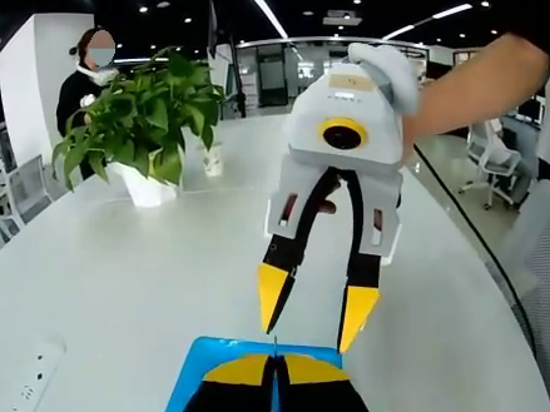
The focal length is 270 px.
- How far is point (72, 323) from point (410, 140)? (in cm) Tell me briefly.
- About 47 centimeters apart.
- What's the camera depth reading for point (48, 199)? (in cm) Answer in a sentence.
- I'd say 172 centimeters.
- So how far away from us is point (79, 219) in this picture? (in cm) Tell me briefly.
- Roughly 57 centimeters from the viewpoint.
